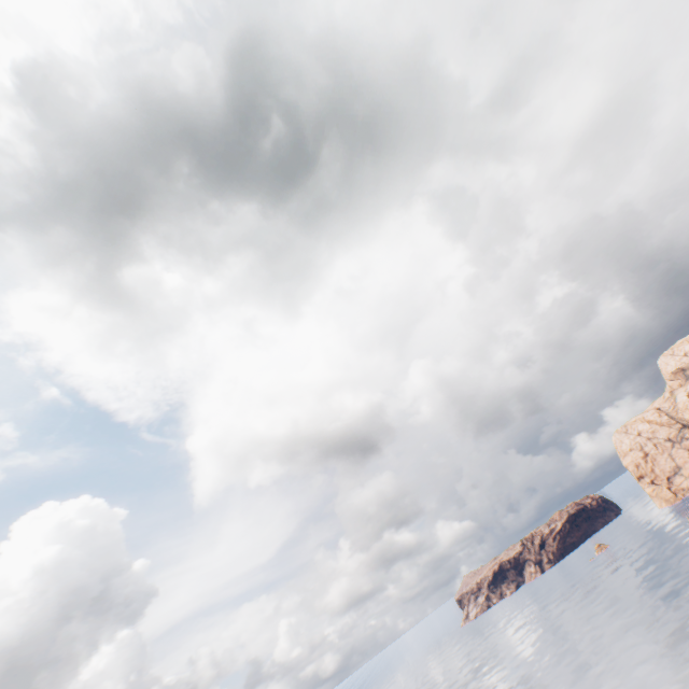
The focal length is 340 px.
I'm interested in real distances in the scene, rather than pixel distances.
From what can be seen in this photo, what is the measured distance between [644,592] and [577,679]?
27.1m

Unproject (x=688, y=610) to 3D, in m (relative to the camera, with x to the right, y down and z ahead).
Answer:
(55.23, 42.78, 55.31)

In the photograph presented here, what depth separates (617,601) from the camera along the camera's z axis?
253 ft

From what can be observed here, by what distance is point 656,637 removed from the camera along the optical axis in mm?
54625

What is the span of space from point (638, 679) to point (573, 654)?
25215 mm

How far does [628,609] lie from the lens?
69.8m

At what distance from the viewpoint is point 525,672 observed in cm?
7562

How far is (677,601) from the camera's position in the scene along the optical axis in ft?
197

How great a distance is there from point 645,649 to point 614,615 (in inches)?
884

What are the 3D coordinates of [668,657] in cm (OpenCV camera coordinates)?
(4557, 4406, 4853)

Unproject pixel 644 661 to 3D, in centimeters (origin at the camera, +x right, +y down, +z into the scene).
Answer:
(4458, 4714, 5122)

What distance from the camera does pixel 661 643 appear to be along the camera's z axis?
2064 inches

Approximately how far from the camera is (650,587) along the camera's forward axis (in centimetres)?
7244

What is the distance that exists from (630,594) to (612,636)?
56.1 feet

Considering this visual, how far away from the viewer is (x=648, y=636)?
56312 mm

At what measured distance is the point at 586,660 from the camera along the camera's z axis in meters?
62.9
